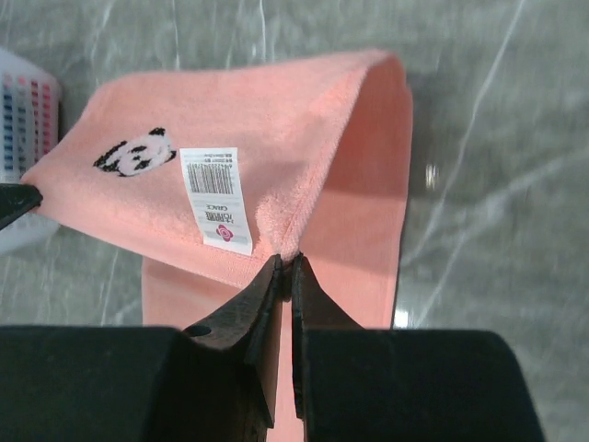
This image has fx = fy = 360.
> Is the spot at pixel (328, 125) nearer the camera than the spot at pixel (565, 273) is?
yep
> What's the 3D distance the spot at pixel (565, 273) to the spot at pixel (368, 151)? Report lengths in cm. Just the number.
12
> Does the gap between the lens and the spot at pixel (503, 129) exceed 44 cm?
nope
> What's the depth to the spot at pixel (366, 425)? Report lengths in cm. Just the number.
3
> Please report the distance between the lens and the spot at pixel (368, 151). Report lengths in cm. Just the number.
22
